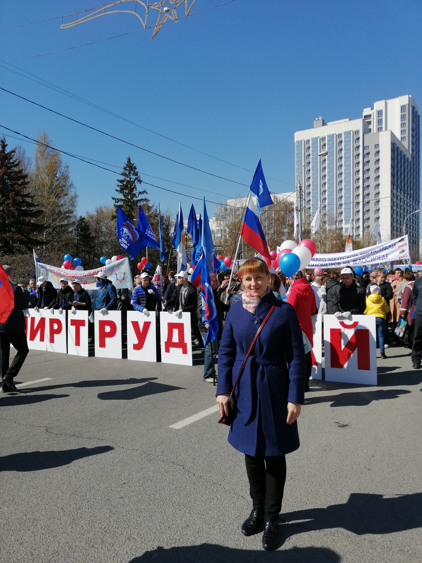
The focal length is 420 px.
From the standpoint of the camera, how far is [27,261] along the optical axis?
99.3 feet

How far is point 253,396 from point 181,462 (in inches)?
67.4

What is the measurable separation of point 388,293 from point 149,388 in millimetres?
6861

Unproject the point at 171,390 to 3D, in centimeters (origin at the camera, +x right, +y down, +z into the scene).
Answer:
(-64, 177, 683)

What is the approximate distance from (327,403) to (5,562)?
4.41 m

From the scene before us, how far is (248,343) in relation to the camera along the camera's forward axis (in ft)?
9.58

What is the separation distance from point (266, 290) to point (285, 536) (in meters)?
1.70

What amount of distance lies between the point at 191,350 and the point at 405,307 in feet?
16.5

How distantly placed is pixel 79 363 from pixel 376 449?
661cm

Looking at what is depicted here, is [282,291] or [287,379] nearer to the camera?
[287,379]

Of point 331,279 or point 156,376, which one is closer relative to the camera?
point 156,376

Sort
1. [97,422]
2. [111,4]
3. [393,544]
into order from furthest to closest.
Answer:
[111,4] > [97,422] > [393,544]

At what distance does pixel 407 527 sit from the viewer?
9.74 ft

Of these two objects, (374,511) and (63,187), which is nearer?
(374,511)

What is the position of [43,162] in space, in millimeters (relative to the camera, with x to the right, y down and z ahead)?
(-16926, -12079, 42750)

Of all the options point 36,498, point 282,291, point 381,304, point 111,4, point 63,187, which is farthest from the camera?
point 63,187

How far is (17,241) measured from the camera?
120 ft

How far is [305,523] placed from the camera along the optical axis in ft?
10.0

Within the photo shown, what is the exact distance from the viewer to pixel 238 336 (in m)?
2.97

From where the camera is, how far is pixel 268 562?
2650mm

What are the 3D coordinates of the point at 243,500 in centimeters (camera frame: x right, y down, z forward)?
(26, 175, 339)

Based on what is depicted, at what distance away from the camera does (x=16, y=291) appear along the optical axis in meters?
6.86

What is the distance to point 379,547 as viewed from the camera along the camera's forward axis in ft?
9.09
